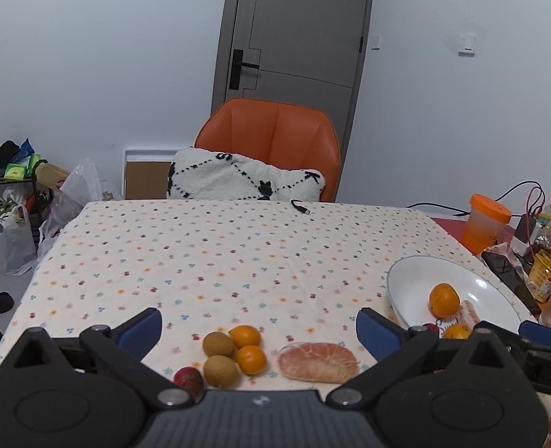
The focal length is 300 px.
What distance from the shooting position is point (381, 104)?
59.49 inches

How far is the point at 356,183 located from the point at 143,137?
1310mm

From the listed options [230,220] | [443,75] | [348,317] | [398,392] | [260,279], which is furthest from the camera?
[443,75]

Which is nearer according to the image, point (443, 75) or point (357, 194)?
point (443, 75)

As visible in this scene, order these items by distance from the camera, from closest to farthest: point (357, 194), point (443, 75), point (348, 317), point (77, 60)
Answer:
point (348, 317), point (443, 75), point (77, 60), point (357, 194)

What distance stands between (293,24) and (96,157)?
4.542 ft

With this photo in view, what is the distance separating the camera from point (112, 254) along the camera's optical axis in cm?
33.8

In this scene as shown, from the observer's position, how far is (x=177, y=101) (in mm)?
1494

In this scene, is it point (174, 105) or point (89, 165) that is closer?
point (89, 165)

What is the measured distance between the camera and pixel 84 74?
1236 mm

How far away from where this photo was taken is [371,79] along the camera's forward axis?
1.58 m

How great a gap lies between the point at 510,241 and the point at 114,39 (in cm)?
194.0

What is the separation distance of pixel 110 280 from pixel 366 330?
289 mm

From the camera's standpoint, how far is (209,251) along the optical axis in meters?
0.38

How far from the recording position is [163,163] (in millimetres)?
1557

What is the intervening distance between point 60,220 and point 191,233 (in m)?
1.43

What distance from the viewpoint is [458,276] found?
363 millimetres

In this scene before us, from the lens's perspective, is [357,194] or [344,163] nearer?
[357,194]

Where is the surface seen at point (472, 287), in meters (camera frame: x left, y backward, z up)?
(-0.283, -0.348, -0.085)

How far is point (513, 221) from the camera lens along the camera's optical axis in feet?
2.54

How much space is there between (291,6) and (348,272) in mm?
1653

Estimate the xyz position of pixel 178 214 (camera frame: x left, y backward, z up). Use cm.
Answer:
(15.7, -46.5, 1.7)

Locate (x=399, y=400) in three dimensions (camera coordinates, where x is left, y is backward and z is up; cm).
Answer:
(-2.8, -5.2, -3.8)
